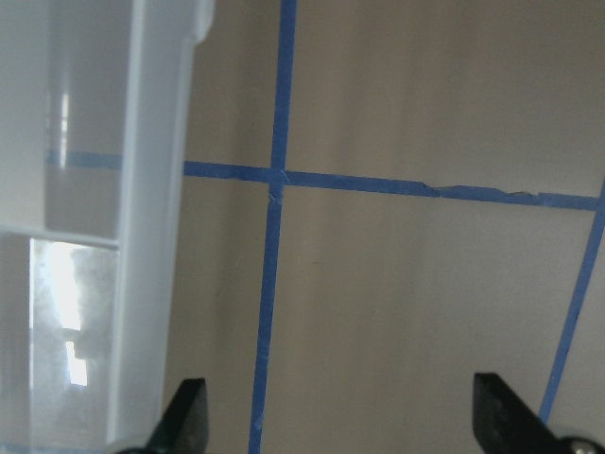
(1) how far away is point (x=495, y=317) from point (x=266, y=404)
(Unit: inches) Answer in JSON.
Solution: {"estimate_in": 7.6}
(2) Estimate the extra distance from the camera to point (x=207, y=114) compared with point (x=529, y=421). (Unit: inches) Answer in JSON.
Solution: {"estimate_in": 6.8}
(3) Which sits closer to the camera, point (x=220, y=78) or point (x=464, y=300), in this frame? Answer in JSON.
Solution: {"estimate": "point (x=220, y=78)"}
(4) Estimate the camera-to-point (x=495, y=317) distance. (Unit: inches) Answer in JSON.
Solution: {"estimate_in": 13.3}
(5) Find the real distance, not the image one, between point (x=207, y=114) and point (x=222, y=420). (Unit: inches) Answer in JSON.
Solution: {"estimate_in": 9.4}
